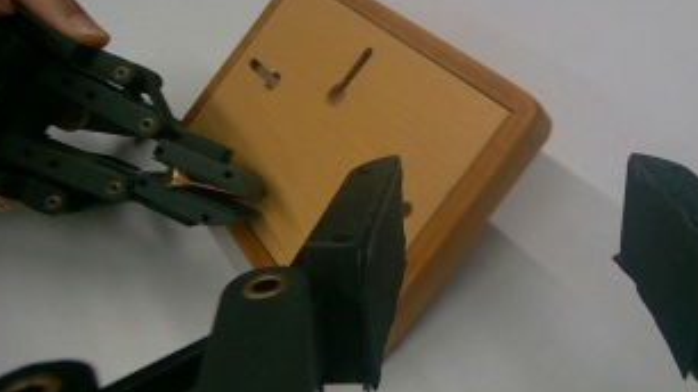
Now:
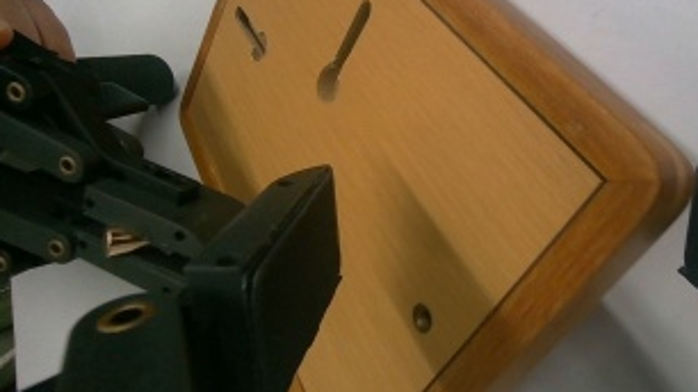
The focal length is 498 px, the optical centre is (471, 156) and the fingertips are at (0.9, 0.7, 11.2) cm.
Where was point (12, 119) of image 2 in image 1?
[111, 91]
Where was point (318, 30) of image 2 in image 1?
[328, 66]
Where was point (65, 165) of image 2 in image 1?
[144, 124]
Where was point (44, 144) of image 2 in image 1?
[132, 109]
